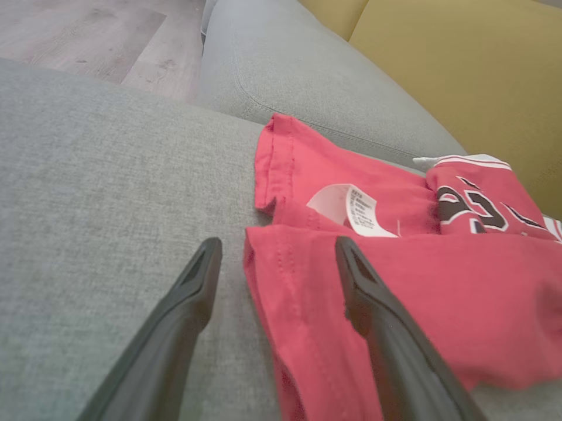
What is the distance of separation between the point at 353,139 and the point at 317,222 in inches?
14.33

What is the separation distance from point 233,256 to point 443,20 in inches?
41.98

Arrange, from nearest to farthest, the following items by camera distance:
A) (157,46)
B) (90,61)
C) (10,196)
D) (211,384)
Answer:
(211,384) → (10,196) → (90,61) → (157,46)

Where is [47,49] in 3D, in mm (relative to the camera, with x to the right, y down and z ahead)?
(-794, -550, 951)

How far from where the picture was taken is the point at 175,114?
21.3 cm

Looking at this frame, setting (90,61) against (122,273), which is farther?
(90,61)

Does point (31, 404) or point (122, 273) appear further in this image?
point (122, 273)

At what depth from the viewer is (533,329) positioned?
116mm

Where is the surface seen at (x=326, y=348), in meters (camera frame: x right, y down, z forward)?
(0.015, 0.047, 0.095)

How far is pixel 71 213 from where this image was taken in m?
0.109

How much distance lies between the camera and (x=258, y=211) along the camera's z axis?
151 mm

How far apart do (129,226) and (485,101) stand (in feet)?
2.728

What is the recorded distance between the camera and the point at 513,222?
212mm

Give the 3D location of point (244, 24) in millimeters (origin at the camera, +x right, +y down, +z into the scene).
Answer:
(-86, -445, 695)

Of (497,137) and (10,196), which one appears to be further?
(497,137)

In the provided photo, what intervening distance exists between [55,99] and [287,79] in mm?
359

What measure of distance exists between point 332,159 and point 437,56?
0.847 m

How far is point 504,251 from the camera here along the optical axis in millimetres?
137

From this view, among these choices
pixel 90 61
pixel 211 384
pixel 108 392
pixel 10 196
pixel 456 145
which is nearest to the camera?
pixel 108 392

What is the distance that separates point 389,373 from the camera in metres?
0.065

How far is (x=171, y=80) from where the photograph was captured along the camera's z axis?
113.5 centimetres

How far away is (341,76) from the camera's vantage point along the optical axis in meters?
0.561

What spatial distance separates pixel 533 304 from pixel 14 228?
208 millimetres
